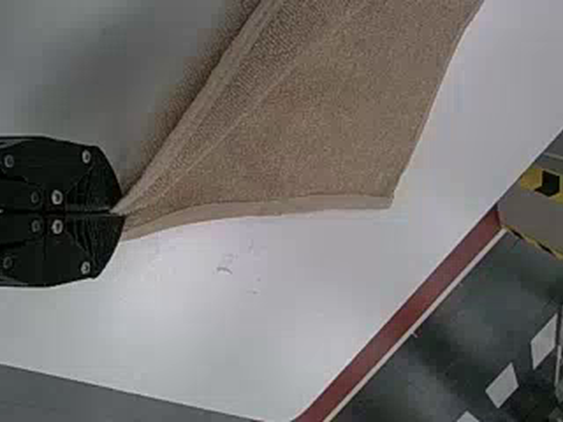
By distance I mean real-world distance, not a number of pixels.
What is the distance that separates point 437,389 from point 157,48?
4.794 meters

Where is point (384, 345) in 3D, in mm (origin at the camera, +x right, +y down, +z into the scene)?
(731, 967, 2803)

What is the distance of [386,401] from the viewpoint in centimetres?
345.5

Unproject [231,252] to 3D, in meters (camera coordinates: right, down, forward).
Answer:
(-0.042, 0.034, 0.314)

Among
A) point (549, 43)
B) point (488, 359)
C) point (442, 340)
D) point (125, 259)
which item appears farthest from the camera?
point (488, 359)

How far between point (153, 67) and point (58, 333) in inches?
7.61

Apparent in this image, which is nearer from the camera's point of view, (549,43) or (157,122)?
(157,122)

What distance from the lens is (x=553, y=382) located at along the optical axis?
9152 mm

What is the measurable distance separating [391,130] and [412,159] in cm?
6.3

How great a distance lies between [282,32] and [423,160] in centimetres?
23.1

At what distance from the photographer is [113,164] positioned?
225mm

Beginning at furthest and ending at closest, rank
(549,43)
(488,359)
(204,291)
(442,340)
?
(488,359) → (442,340) → (549,43) → (204,291)

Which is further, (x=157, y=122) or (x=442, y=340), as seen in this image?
(x=442, y=340)

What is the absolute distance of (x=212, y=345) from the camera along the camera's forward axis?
0.359m

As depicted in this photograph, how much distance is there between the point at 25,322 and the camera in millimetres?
239

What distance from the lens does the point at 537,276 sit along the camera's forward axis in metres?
4.268

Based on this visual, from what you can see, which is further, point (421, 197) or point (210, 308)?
point (421, 197)

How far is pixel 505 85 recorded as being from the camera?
0.428 metres

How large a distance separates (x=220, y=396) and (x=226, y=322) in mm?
112

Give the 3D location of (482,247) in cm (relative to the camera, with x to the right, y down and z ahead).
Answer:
(147.9, 26.7, 293.1)

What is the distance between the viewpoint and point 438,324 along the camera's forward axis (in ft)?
10.682

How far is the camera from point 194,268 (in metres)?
0.300

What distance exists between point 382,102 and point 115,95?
0.697 feet
